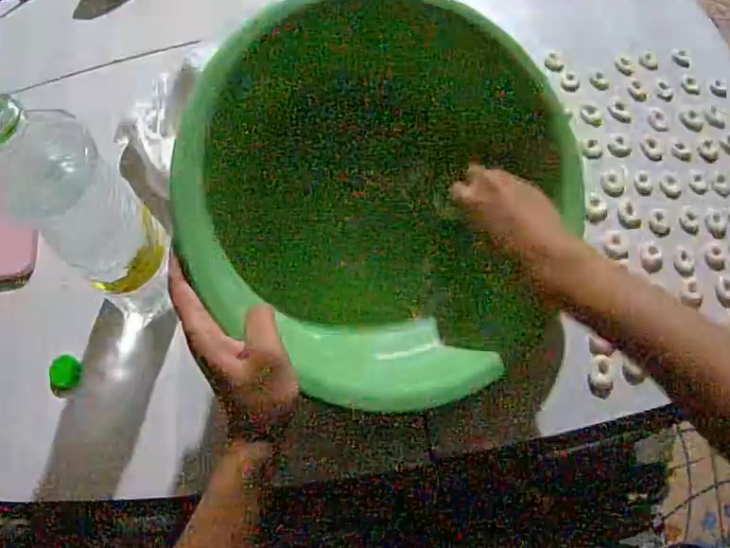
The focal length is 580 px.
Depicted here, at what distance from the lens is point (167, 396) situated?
1.523ft

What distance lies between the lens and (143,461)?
1.464ft

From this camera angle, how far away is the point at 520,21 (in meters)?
0.61

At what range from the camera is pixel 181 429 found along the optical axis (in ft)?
1.50

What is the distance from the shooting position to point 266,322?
1.130 feet

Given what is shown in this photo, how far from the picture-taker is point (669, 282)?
0.48 m

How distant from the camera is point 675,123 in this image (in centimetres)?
54.7
